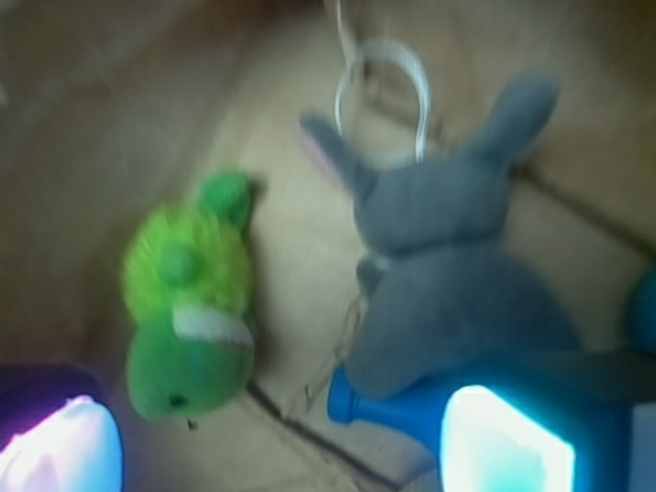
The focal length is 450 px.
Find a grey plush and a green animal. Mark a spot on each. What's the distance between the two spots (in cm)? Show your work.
Grey plush: pixel (454, 301), depth ≈ 10.5 cm
Green animal: pixel (186, 274), depth ≈ 12.4 cm
Difference across the image ≈ 6.7 cm
Depth difference = 12.4 − 10.5 = 1.9 cm
Straight-line distance = √(difference across the image² + depth difference²) = √(6.7² + 1.9²) = 7.0 cm
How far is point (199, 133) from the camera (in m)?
0.17
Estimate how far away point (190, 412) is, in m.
0.12
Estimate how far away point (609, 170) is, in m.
0.13
